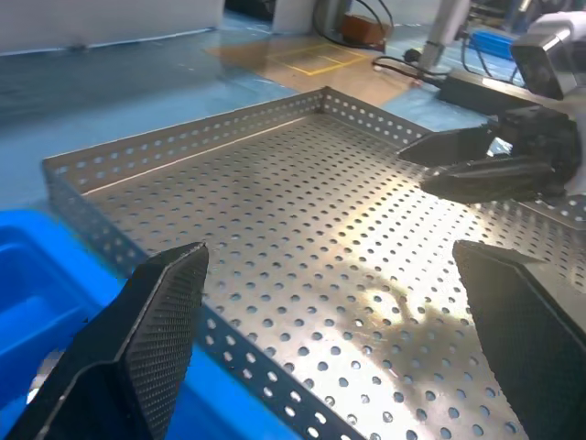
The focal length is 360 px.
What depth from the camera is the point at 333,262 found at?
0.30m

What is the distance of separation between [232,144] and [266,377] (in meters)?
0.30

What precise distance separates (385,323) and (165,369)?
0.691ft

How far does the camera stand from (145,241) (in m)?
0.28

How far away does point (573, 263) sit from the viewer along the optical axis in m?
0.34

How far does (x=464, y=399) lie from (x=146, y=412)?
0.21 m

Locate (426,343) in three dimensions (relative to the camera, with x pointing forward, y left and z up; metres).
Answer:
(0.246, -0.092, -0.084)

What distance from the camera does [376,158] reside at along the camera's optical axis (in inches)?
18.42

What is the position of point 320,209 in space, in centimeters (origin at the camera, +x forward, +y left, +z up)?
(35.6, -2.8, 1.2)

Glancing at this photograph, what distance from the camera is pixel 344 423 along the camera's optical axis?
0.539ft

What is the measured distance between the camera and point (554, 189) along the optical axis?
233 millimetres

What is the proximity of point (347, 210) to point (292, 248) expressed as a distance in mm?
86

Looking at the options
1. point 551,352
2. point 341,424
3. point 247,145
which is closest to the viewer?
point 551,352

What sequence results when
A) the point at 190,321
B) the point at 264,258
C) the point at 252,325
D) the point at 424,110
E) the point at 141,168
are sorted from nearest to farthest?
the point at 190,321 → the point at 252,325 → the point at 264,258 → the point at 141,168 → the point at 424,110

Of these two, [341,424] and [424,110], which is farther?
[424,110]

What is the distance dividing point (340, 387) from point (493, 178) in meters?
0.16

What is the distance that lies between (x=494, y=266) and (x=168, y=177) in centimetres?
32.2

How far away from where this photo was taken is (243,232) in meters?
0.31

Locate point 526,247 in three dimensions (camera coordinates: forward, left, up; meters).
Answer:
(0.356, -0.236, -0.026)

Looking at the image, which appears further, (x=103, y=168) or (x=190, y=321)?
(x=103, y=168)

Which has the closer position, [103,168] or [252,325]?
[252,325]

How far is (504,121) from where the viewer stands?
0.26m

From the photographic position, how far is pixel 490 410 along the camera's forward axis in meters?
0.21
